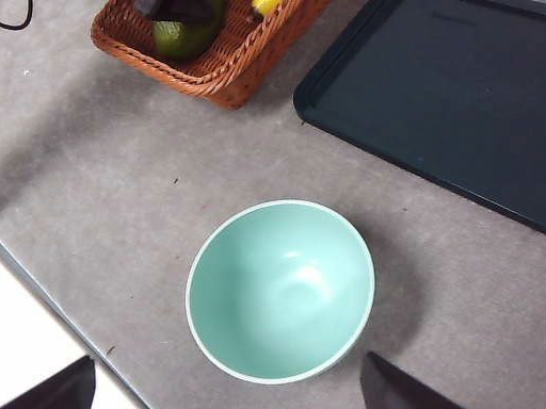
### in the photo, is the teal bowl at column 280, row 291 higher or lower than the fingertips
higher

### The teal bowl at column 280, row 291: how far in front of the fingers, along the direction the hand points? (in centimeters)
about 21.1 centimeters

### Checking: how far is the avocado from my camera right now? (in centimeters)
about 45.1 centimeters

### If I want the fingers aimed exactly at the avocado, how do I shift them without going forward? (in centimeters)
left 4.2 centimeters, then up 9.9 centimeters

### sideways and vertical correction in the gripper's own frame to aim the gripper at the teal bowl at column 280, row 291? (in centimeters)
right 3.8 centimeters, then down 7.9 centimeters

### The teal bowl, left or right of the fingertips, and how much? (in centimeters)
right 3.8 centimeters

